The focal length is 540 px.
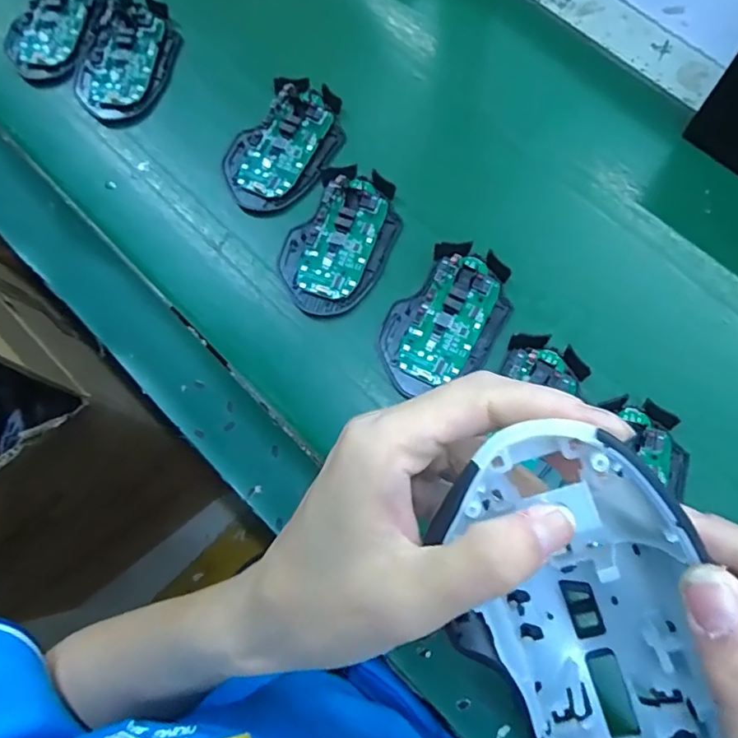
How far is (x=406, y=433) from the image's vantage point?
6.13 inches

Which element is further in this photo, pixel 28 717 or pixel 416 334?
pixel 416 334

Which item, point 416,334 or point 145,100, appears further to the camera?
point 145,100

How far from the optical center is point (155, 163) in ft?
1.458

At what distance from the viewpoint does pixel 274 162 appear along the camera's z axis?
1.392 feet

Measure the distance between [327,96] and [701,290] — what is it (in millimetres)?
319

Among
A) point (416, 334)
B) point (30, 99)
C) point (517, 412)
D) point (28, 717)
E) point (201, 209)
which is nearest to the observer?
point (517, 412)

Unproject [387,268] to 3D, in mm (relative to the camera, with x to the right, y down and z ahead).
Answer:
(16, -73, 397)

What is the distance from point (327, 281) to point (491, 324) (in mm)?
122

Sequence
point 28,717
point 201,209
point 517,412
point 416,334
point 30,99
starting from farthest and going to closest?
point 30,99 → point 201,209 → point 416,334 → point 28,717 → point 517,412

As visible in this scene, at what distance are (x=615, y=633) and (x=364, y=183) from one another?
1.096ft

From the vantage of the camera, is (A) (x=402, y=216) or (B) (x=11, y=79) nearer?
(A) (x=402, y=216)

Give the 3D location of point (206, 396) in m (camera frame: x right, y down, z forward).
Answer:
(-0.112, 0.020, 0.385)

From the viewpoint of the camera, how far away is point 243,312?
0.398 meters

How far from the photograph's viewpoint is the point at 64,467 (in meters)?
0.587

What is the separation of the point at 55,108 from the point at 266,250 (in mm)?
226

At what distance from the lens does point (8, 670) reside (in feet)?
0.813

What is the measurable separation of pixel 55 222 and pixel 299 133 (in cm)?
19.9

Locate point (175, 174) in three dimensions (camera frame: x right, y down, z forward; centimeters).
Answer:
(-15.1, -15.4, 44.1)

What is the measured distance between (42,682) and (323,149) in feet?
1.251

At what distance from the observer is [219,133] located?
1.465 feet

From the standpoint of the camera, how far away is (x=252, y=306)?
1.306 feet

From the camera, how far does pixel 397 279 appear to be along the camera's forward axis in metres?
0.393
